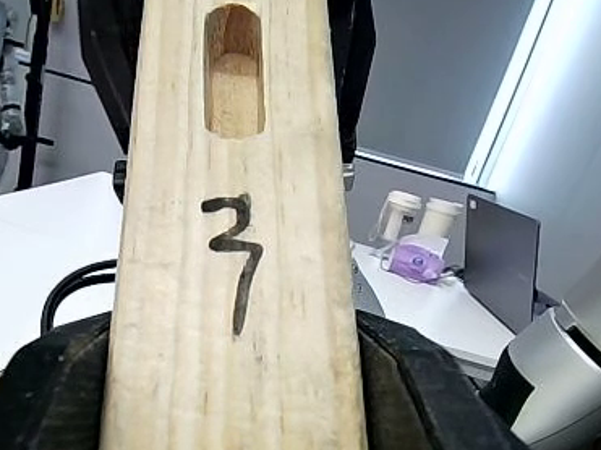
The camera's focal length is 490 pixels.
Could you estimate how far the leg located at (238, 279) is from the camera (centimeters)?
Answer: approx. 8.1 cm
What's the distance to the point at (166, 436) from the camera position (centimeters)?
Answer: approx. 6.6 cm
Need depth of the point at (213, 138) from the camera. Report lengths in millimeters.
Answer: approx. 95 mm
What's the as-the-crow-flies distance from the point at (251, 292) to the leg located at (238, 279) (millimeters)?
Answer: approx. 3 mm
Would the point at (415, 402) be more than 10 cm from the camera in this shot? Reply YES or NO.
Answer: NO
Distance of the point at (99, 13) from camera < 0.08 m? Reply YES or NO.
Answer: NO
